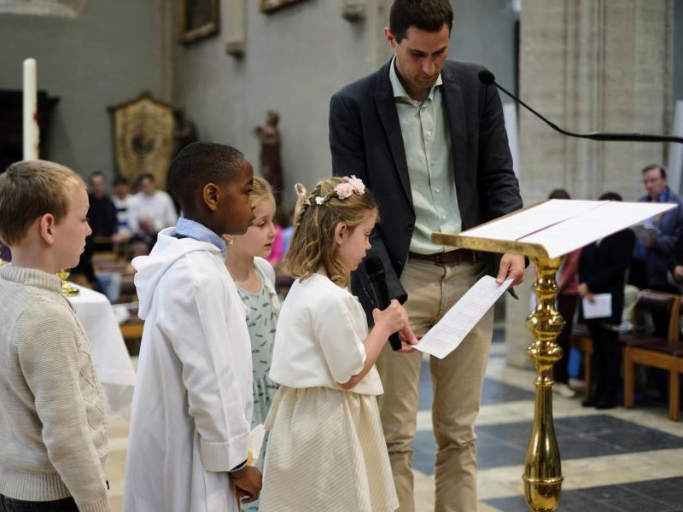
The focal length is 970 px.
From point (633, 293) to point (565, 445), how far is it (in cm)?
197

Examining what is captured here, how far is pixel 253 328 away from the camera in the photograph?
336cm

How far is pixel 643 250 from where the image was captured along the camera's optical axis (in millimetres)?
7577

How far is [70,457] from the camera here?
210 cm

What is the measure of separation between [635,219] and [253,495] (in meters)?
1.09

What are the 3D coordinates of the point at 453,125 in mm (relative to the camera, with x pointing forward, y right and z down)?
(3053, 351, -407)

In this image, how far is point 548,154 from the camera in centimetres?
777

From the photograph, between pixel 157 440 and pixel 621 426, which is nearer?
pixel 157 440

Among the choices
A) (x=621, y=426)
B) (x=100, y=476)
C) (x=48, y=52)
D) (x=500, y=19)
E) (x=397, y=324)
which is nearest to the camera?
(x=100, y=476)

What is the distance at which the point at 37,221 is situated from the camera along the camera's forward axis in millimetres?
2184

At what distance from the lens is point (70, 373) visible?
82.7 inches

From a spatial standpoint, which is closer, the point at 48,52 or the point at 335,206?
the point at 335,206

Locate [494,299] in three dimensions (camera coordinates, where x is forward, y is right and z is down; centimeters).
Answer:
(265, 41, 12)

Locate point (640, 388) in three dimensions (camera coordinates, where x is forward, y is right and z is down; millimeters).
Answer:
(7231, 2207, 980)

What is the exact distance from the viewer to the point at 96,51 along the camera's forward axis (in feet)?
51.6

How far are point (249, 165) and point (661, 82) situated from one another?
6253 mm

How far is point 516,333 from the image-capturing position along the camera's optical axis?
321 inches

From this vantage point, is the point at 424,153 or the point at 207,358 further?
the point at 424,153

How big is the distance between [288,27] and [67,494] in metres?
10.9

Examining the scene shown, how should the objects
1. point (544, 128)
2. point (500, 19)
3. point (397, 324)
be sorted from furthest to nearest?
point (500, 19), point (544, 128), point (397, 324)

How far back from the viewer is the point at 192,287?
217cm

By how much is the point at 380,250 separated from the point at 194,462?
1.03 m

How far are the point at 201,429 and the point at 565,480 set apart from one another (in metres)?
3.05
